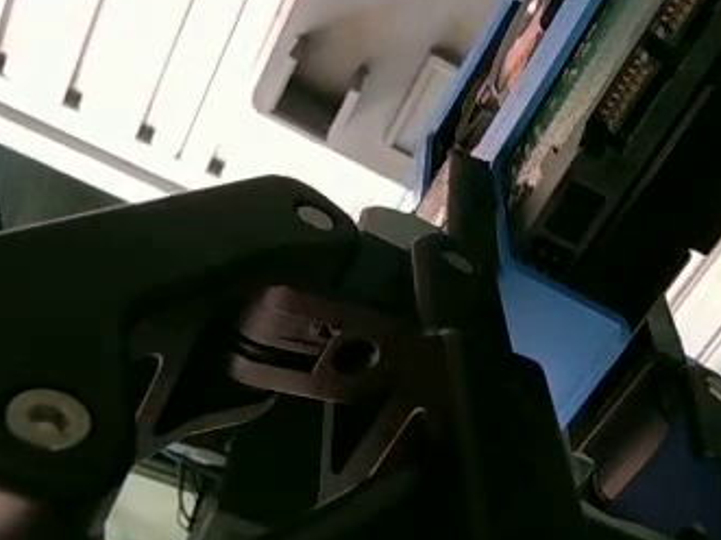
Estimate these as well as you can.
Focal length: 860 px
Estimate the true distance between the point at column 275, row 62 and the point at column 602, row 20. Answer in cm. No need to be exact. Say it as you would aloud.
Answer:
thirty-two centimetres
depth of the point at column 59, row 377
Answer in cm. No need to be exact. Say it as you would aloud.
Answer:
eight centimetres
Is the point at column 602, row 20 farther from the camera than the point at column 323, row 236?
Answer:
yes
Give me the depth of the point at column 406, row 101. Answer in cm. No need to be exact. Say it as you would aloud.
Answer:
forty-five centimetres
Identify whichever of the point at column 685, row 292 and the point at column 334, row 136 lies farther from the camera.
Answer:
the point at column 685, row 292
What is the depth value of the point at column 275, row 62 in cm? No need to be exact. Say it as you would aloud.
Answer:
forty-five centimetres
In three-dimensional space, how far apart are the point at column 406, row 101 and the point at column 323, row 236 in cm? No need to be exact. Say it as you would aloud.
Answer:
thirty-five centimetres
